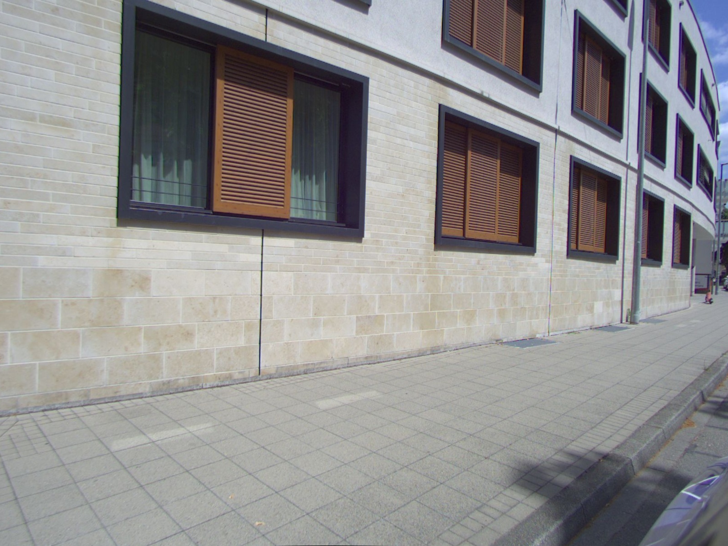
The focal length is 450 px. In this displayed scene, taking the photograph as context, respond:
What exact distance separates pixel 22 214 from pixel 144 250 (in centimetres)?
104

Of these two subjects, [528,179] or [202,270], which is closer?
[202,270]

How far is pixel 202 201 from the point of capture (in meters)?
5.22

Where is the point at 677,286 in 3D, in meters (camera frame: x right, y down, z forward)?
(10.78, 0.46, 16.42)

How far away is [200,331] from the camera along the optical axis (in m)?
4.66

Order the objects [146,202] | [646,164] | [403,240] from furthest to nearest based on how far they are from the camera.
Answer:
[646,164] > [403,240] > [146,202]

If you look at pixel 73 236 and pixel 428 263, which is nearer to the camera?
pixel 73 236

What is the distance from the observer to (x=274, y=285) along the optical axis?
5.26 m

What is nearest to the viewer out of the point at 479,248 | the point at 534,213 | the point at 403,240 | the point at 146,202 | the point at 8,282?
the point at 8,282

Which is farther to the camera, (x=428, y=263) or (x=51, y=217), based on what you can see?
(x=428, y=263)

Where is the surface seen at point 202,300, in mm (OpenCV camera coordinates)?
(-1717, 287, 4697)

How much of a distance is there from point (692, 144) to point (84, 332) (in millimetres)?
21547

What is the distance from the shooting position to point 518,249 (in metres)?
8.50

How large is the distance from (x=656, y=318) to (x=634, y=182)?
3784mm

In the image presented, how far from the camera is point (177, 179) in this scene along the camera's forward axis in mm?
5156

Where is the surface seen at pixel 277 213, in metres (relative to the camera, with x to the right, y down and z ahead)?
(-1.05, -0.69, 5.41)

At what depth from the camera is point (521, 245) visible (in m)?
8.54

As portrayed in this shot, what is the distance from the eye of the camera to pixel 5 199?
3618 millimetres

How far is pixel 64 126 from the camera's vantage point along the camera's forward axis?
3867mm

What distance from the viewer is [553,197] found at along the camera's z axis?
9548 mm

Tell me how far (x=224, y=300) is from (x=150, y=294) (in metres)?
0.77

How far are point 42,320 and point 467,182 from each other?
631 cm

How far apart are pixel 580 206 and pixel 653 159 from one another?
5.15 metres
